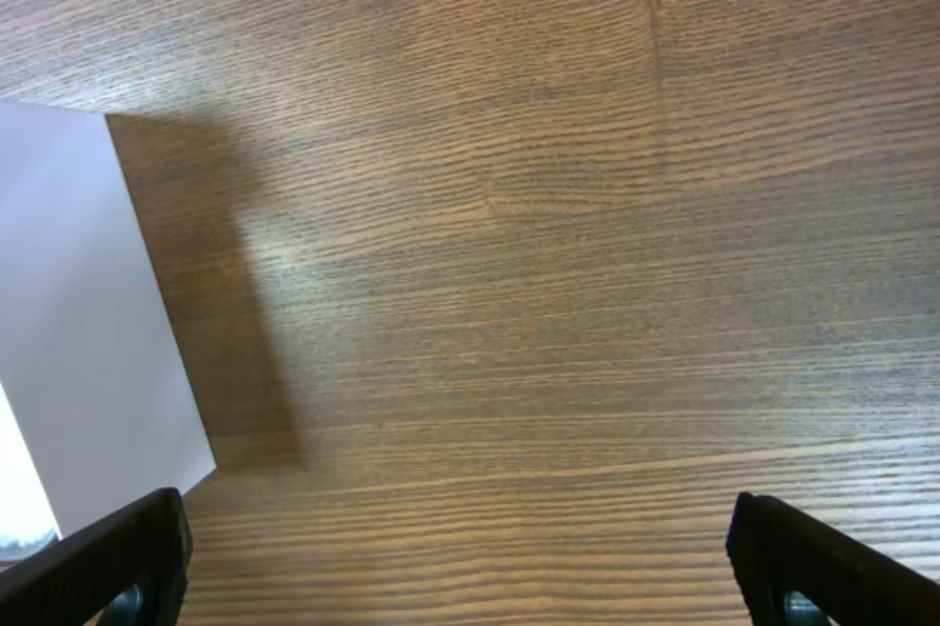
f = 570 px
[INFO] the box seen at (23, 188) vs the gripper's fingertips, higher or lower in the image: higher
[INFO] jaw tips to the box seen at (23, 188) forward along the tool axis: 15 cm
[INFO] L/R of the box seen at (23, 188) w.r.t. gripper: left
